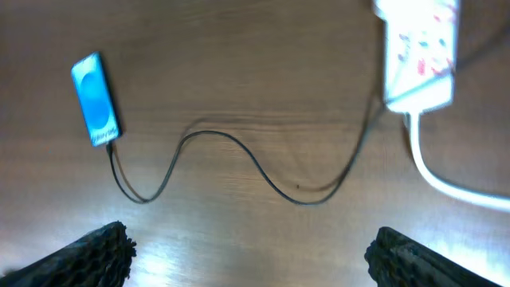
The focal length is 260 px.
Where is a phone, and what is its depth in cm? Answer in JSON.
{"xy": [101, 123], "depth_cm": 47.2}
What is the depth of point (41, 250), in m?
0.572
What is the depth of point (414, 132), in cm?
30.0
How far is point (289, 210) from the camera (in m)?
0.373
